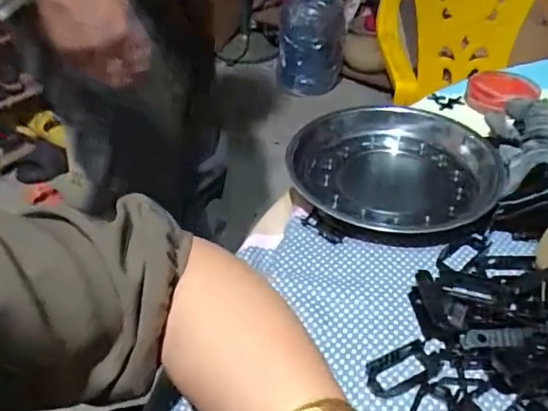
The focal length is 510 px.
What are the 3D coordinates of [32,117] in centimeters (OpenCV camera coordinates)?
(-90.2, -33.1, 194.9)

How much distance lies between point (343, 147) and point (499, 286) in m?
0.23

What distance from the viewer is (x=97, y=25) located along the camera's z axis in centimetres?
51.6

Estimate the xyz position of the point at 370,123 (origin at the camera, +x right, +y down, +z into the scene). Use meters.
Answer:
(0.101, -0.085, 0.524)

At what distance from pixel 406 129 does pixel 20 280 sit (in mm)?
384

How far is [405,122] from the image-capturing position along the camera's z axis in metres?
0.51

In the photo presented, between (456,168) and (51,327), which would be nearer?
(51,327)

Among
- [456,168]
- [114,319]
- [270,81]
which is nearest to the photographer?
[114,319]

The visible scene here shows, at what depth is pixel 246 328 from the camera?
0.28 metres

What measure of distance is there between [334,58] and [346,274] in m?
2.20

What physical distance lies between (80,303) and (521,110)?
42.7 centimetres

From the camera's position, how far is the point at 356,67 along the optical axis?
99.38 inches

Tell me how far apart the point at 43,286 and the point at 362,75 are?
2.44m

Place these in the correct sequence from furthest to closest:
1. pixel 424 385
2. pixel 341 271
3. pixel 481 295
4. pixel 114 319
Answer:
1. pixel 341 271
2. pixel 481 295
3. pixel 424 385
4. pixel 114 319

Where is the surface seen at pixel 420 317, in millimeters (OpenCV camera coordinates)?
(100, 76, 343)

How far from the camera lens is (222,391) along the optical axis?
10.22 inches

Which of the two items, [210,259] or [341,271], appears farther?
[341,271]

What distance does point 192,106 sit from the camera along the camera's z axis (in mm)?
1419

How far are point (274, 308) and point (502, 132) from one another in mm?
314

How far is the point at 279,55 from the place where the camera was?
8.770ft

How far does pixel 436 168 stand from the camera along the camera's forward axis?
482 millimetres

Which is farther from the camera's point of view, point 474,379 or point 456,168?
point 456,168

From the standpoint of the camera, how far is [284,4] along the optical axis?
2.72 m
